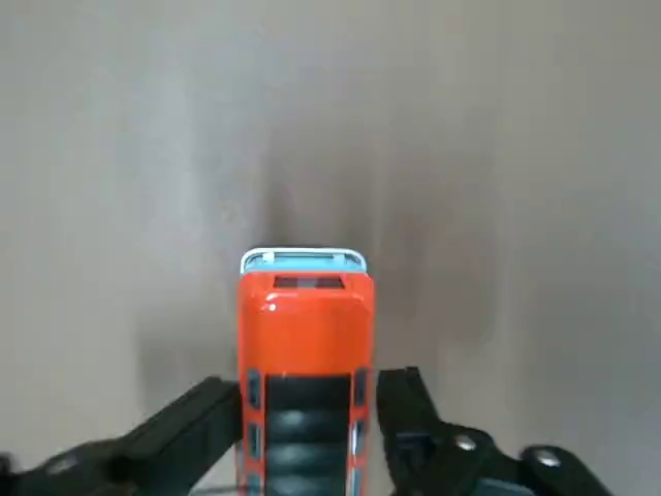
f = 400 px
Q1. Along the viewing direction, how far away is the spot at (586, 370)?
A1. 195 mm.

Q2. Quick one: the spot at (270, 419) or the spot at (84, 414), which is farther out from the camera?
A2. The spot at (84, 414).

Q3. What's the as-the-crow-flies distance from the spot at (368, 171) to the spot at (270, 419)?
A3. 104 mm.

